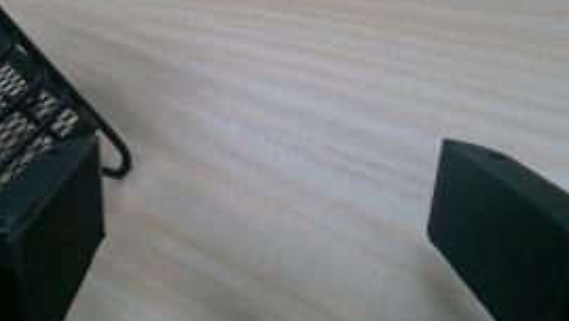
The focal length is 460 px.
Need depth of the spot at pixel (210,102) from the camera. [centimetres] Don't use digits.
Sixteen centimetres
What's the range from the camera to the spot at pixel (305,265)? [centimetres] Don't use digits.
Twelve centimetres
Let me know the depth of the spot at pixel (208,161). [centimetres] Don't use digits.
Fifteen centimetres
